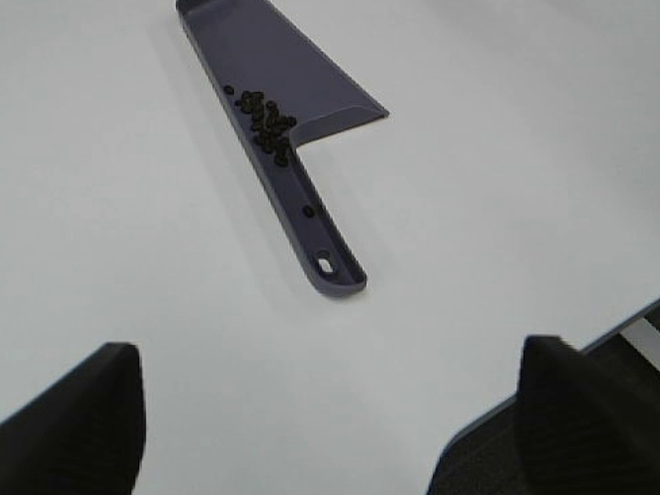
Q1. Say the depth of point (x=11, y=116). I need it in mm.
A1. about 482 mm

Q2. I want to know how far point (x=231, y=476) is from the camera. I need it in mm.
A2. about 342 mm

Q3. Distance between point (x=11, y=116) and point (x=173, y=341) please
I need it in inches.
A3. about 8.9 in

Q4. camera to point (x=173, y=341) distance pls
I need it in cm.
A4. about 38.3 cm

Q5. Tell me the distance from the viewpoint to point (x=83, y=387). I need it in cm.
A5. about 9.8 cm

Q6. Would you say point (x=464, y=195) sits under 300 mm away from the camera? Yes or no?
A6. no

